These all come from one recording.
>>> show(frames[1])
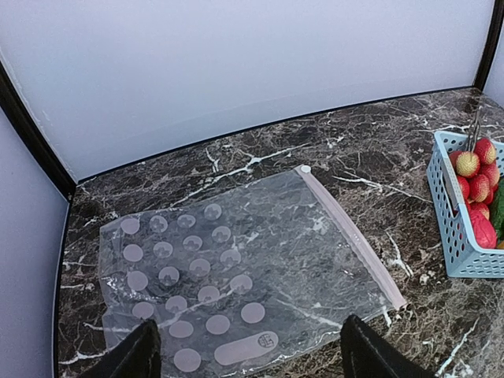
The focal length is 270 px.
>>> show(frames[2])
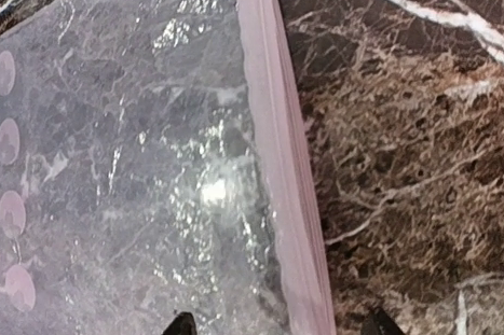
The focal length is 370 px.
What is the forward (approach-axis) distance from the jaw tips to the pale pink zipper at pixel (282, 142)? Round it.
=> 6 cm
